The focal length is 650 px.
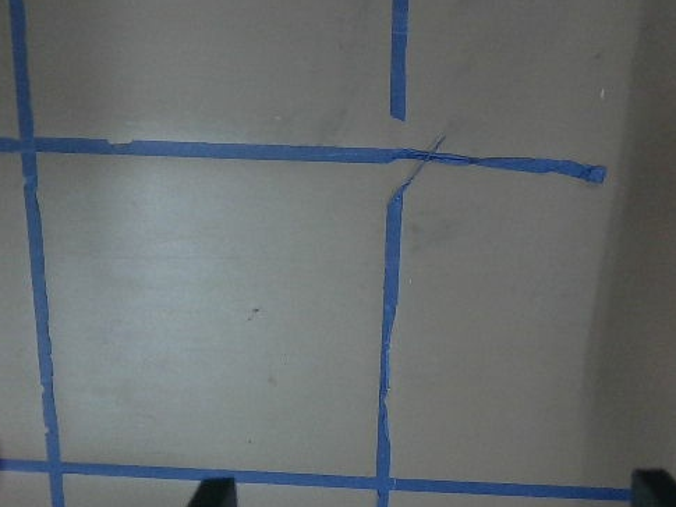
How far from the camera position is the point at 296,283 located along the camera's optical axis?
17.43 inches

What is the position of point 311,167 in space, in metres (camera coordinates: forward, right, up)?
(0.425, -0.017, 0.056)

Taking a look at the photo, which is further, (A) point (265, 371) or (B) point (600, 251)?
(A) point (265, 371)

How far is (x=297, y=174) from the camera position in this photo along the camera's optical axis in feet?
1.400

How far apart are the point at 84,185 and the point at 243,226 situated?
109 millimetres

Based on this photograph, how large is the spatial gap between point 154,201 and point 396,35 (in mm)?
192

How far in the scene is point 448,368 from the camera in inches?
17.53

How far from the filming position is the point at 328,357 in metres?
0.452

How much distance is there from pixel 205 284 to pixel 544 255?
229mm

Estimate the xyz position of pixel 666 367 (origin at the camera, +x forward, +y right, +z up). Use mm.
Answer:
(430, 226, -78)

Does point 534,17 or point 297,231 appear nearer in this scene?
point 534,17

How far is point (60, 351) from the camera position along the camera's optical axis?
46.9 cm

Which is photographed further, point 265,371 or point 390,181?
point 265,371

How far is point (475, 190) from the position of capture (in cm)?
41.8

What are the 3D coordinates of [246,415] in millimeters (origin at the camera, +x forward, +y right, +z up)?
(467, -65, -116)

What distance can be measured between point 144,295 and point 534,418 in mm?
285

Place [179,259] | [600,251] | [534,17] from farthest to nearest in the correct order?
[179,259], [600,251], [534,17]

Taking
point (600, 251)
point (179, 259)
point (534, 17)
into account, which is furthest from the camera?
point (179, 259)

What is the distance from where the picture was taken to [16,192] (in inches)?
17.63

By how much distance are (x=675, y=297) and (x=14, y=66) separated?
458 mm

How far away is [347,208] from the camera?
0.428 metres

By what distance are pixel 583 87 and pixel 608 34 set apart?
0.034m

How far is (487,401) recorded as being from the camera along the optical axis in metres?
0.447
